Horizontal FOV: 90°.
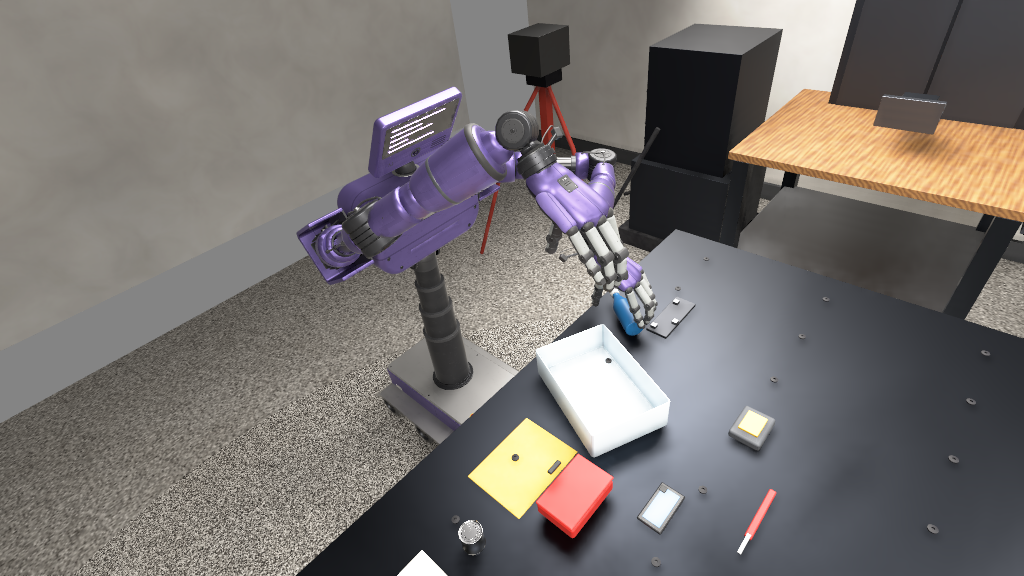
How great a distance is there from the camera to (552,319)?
322.1cm

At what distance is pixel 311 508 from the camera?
2383 millimetres

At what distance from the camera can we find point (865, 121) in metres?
2.739

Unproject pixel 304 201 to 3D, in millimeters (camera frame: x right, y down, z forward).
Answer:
(-1974, -823, 4861)

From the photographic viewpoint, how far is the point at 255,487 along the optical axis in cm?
250.4

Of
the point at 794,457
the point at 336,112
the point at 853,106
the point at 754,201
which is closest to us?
the point at 794,457

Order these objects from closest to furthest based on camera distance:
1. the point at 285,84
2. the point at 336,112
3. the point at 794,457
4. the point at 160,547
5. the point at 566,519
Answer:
the point at 566,519 < the point at 794,457 < the point at 160,547 < the point at 285,84 < the point at 336,112

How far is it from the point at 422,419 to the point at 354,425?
0.476 m

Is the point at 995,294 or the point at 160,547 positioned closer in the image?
the point at 160,547

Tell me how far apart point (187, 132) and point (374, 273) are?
72.45 inches

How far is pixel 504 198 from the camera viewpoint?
4530 millimetres

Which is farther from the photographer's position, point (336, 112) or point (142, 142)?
point (336, 112)

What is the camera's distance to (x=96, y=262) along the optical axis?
12.520ft

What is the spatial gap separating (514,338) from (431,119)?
1.724 metres

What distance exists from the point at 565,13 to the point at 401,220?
3.982 m

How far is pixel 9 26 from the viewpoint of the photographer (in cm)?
307.1

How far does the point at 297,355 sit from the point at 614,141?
331.6 centimetres

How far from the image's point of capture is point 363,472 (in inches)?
98.57

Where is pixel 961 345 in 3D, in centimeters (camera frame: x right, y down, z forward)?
(145.2, 18.6, 165.1)

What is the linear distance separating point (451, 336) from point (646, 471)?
44.71 inches

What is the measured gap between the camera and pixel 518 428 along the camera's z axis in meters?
1.581

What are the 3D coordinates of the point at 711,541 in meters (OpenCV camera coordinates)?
(0.493, 0.627, 1.263)
